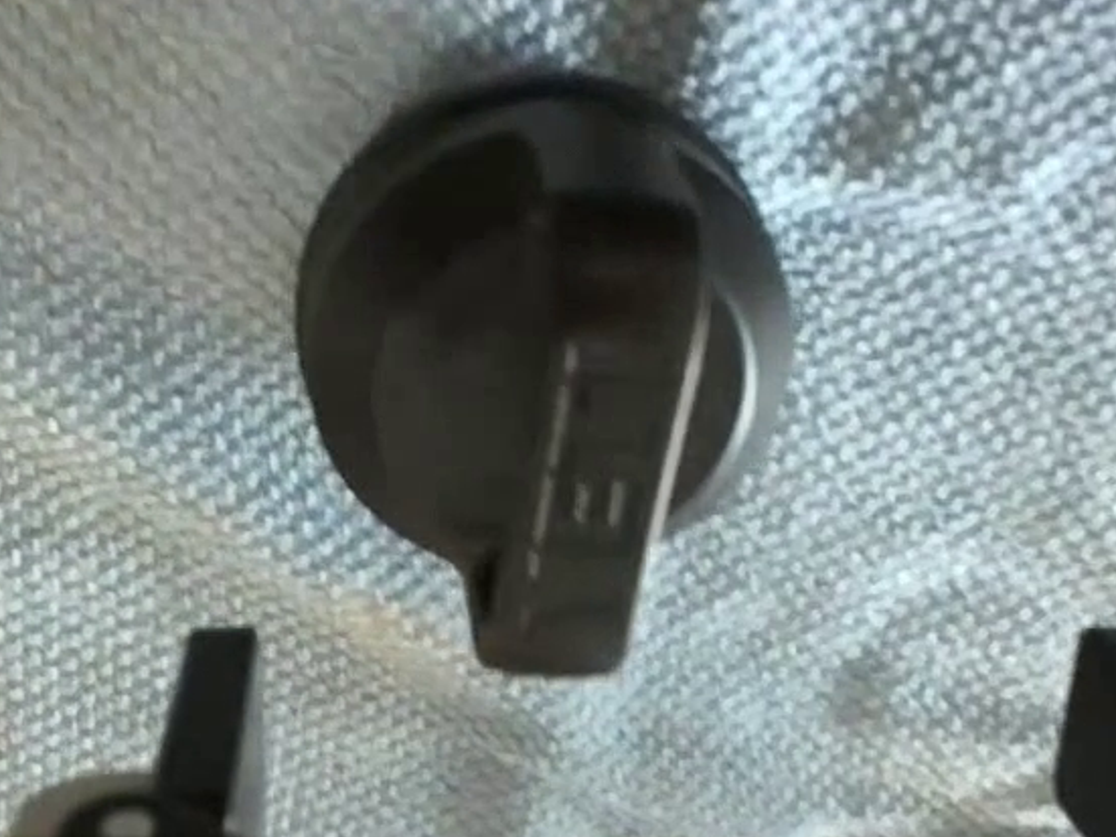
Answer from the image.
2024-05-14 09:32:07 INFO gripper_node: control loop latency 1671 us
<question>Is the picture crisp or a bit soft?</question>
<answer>A bit soft and blurry.</answer>
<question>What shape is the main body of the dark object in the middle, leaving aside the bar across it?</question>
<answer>Its main body is round, like a disc.</answer>
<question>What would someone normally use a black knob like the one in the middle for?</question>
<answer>Turning to adjust a setting, such as a stove's heat.</answer>
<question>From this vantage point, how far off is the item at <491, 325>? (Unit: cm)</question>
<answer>19.6</answer>
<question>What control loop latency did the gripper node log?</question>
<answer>The gripper node logged a control loop latency of 1671 us.</answer>
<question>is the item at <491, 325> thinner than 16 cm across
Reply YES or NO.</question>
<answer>YES</answer>
